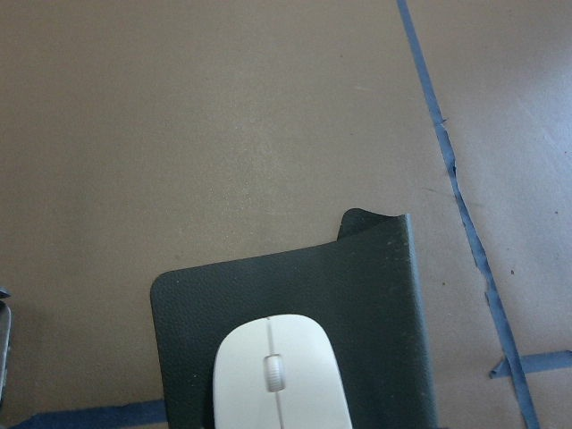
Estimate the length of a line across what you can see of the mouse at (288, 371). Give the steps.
Physical span ≈ 5.7 cm
Edges: (214, 371), (339, 371)
Apparent span = 339 − 214 = 125 px
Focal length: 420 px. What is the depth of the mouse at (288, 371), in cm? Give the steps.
Depth = focal length × physical span / apparent span = 420 × 5.7 / 125 = 19.2 cm
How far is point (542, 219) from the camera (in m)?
0.306
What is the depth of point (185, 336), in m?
0.207
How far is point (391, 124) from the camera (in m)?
0.308
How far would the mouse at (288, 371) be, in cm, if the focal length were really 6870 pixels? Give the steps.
Depth = focal length × physical span / apparent span = 6870 × 5.7 / 125 = 313.3 cm
